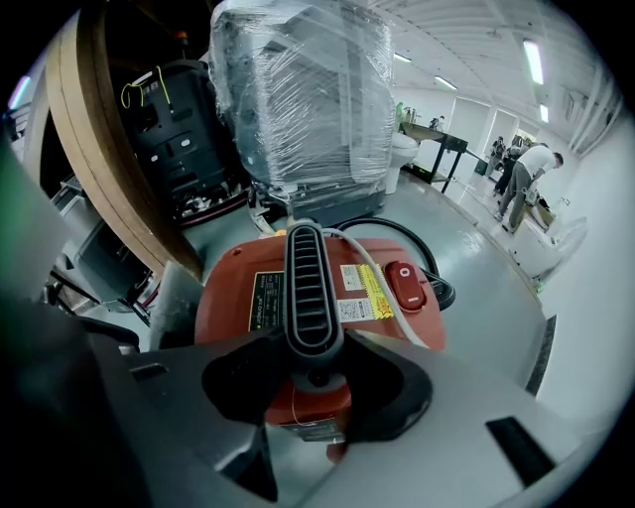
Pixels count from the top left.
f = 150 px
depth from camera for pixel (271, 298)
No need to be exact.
around 122 mm

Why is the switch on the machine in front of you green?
The switch isn't green; it's red.

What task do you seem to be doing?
I seem to be reaching for or gripping the black ribbed part on the red machine, though I can't tell what for.

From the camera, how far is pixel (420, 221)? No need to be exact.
around 868 mm

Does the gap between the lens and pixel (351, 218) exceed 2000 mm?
no

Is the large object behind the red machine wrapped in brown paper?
No, it's wrapped in clear plastic.

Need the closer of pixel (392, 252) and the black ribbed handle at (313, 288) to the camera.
the black ribbed handle at (313, 288)

